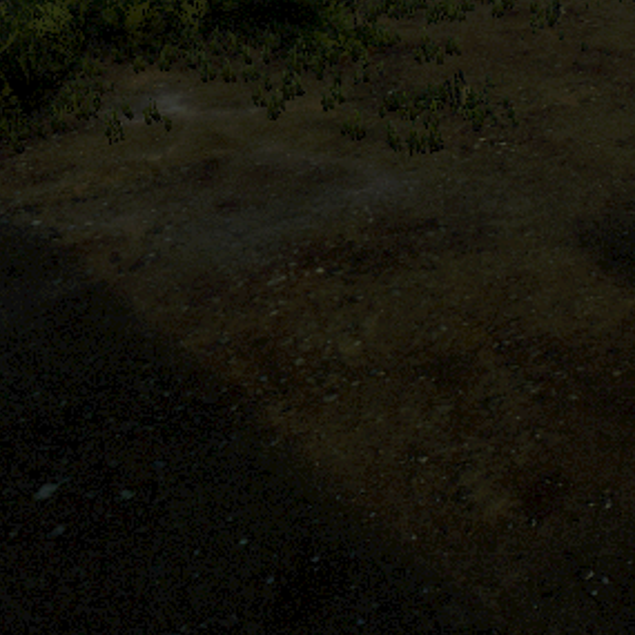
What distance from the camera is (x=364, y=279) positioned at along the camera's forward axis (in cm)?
857

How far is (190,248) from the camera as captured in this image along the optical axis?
1007 cm

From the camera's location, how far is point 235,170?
12.3 meters

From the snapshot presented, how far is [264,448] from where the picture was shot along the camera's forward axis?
20.7ft

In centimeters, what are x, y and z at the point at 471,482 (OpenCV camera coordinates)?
(123, 132, 548)

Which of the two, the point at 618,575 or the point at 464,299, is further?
the point at 464,299

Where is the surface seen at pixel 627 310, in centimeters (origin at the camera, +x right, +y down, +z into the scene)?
(323, -9, 708)

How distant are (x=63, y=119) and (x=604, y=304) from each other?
11.4 metres

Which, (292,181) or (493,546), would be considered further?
(292,181)

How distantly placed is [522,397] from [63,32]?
16721mm

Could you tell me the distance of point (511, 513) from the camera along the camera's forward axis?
5146 mm

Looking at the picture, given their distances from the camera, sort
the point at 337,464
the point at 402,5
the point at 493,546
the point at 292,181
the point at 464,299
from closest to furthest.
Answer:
the point at 493,546 → the point at 337,464 → the point at 464,299 → the point at 292,181 → the point at 402,5

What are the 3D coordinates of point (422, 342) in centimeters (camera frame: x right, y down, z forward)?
(110, 27, 733)

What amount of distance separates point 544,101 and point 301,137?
4361 millimetres

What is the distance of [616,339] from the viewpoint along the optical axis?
22.0 ft

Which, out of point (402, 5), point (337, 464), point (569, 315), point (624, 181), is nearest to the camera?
point (337, 464)

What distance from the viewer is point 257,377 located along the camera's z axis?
728 centimetres

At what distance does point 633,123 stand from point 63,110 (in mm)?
11128

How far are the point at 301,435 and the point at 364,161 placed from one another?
6578mm

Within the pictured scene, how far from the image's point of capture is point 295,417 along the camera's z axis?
260 inches

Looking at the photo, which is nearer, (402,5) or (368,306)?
(368,306)

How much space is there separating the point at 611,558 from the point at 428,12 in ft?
56.2

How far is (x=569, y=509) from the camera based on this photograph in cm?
507
